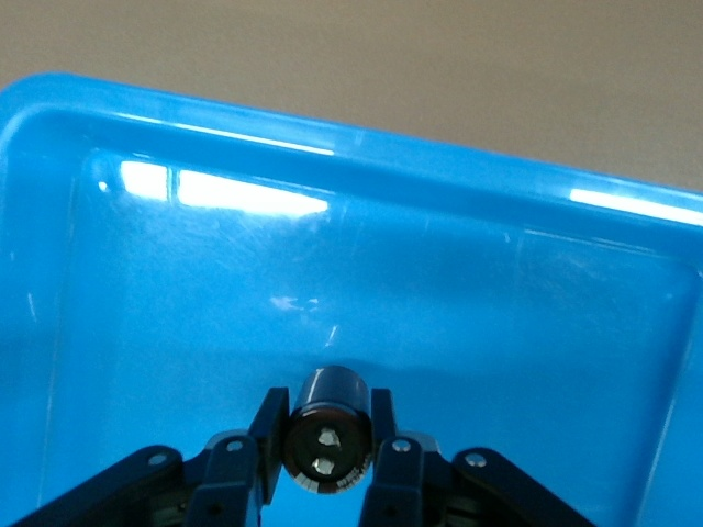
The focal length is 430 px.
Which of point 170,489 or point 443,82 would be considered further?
point 443,82

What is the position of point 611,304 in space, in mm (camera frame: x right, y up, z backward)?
(115, -16, -190)

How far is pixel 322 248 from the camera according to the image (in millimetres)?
193

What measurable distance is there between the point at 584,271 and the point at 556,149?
0.055 metres

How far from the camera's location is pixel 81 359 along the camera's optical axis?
0.202 m

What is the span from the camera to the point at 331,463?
13.8 centimetres

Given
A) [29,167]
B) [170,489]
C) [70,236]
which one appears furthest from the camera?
[70,236]

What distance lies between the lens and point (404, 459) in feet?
0.368

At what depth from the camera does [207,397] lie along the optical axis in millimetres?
202

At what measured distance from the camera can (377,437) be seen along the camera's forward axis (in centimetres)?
12.8

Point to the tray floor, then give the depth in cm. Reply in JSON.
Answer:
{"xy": [220, 329], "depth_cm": 19.8}

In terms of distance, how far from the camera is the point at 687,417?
0.186 meters

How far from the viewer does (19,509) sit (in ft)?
0.666

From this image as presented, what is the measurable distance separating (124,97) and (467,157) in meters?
0.131

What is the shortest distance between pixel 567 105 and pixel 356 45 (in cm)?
9.5

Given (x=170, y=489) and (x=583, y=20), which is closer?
(x=170, y=489)

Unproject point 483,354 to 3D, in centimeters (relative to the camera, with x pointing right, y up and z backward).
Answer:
(5.9, -3.9, -19.5)

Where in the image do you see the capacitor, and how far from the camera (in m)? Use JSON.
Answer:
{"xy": [327, 440], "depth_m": 0.138}

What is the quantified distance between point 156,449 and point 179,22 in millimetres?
174
